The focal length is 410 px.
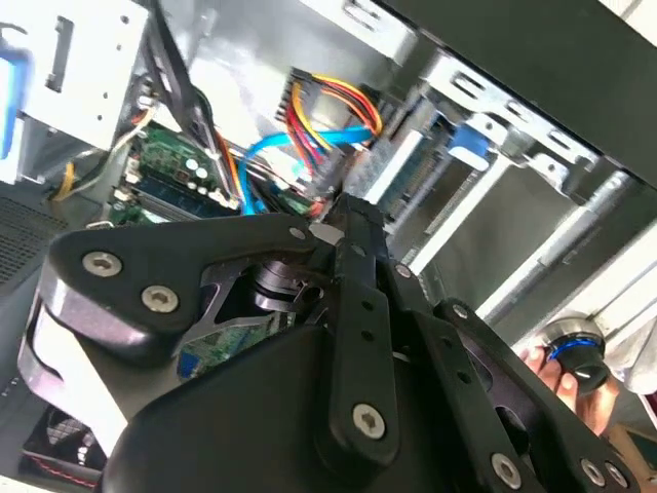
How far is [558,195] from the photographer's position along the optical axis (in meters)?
0.214

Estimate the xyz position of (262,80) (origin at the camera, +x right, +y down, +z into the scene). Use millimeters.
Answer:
(-49, -125, 310)

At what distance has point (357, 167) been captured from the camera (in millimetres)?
247

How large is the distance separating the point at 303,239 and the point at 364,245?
0.024 meters

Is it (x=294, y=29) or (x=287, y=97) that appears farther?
(x=294, y=29)

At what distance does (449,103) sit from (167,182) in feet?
0.784

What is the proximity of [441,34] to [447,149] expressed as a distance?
0.052 metres

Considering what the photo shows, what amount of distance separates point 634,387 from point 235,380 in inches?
35.61

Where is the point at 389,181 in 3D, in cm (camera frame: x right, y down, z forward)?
(3.0, -3.0, 19.3)

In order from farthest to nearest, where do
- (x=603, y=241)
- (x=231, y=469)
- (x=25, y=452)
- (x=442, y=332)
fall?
(x=25, y=452)
(x=603, y=241)
(x=442, y=332)
(x=231, y=469)

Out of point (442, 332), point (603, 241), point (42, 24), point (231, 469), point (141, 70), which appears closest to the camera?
point (231, 469)

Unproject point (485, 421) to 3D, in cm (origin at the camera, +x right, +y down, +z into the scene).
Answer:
(2.9, 3.2, 7.4)

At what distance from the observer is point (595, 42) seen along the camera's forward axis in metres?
0.137

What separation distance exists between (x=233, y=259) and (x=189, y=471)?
0.158ft

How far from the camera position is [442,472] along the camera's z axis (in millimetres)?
68

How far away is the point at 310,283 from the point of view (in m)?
0.107

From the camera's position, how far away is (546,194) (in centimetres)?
22.7

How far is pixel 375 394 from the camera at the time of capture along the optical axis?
6.9 cm

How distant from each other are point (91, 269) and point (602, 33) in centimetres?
16.7

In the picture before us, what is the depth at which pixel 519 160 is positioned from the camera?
0.178m

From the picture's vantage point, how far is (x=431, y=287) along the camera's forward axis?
300 mm

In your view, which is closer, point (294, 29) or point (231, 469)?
point (231, 469)

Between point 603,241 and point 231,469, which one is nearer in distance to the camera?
point 231,469
